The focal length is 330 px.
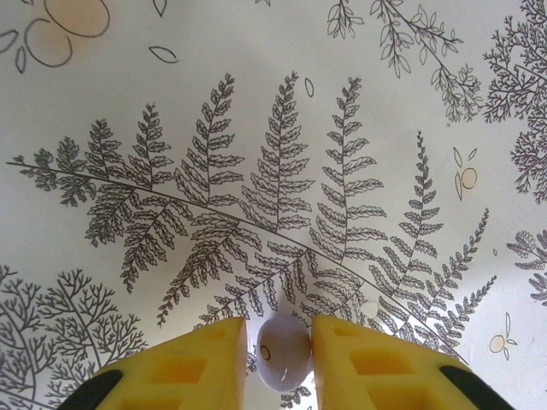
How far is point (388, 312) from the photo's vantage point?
0.116 meters

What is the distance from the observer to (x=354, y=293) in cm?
11.0

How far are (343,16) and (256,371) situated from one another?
109 mm

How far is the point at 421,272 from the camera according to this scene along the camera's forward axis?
0.118 meters

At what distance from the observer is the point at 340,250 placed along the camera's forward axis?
106mm

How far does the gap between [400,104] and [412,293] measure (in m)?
0.065

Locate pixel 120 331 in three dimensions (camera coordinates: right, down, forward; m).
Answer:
(-0.042, 0.034, 0.088)

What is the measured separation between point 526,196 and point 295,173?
0.097 meters

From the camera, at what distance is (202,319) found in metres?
0.095

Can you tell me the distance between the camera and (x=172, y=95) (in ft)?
0.273

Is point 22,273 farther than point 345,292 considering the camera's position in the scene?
No

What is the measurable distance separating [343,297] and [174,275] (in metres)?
0.054

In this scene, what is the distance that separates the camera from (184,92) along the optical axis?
0.275 ft

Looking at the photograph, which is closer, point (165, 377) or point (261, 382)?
point (165, 377)

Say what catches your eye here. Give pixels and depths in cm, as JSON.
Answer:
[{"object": "pale lilac earbud", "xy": [283, 352], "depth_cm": 9.3}]

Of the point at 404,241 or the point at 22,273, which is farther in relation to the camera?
the point at 404,241

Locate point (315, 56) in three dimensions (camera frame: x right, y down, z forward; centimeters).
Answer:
(1.1, -4.1, 9.3)

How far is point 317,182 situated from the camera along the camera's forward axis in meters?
0.099
